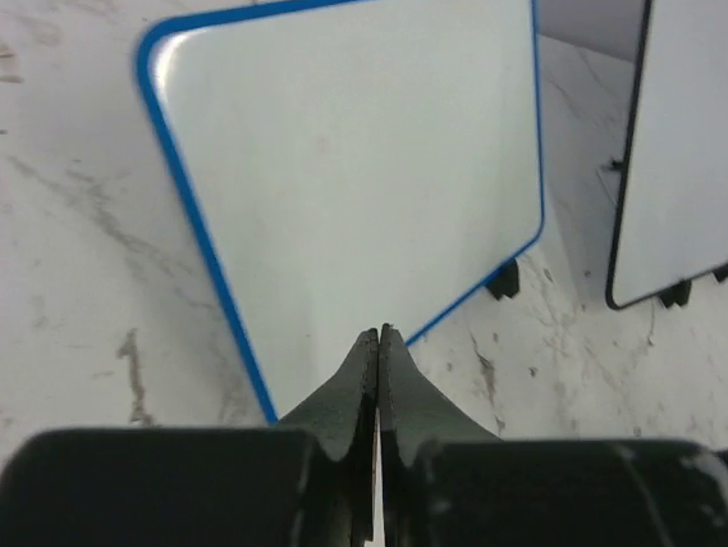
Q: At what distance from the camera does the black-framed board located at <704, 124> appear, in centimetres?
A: ~45.7 centimetres
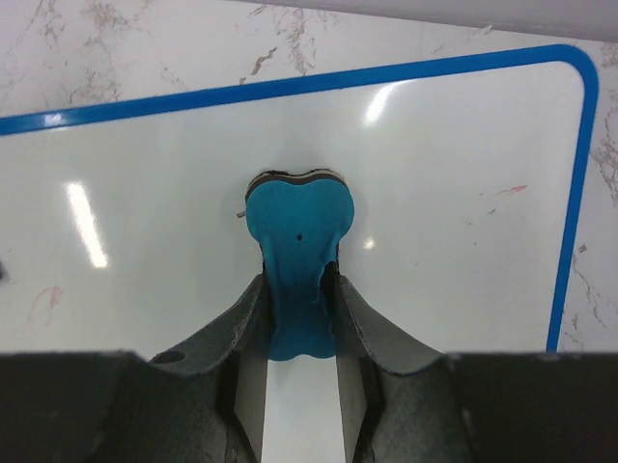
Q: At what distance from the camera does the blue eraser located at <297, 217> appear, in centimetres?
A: ~12.7 centimetres
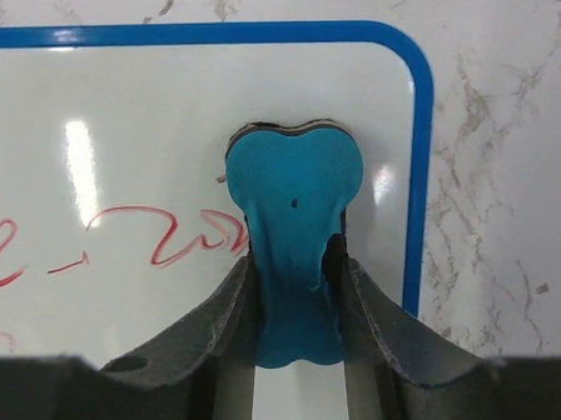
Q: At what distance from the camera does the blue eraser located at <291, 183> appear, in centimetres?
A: ~13.2 centimetres
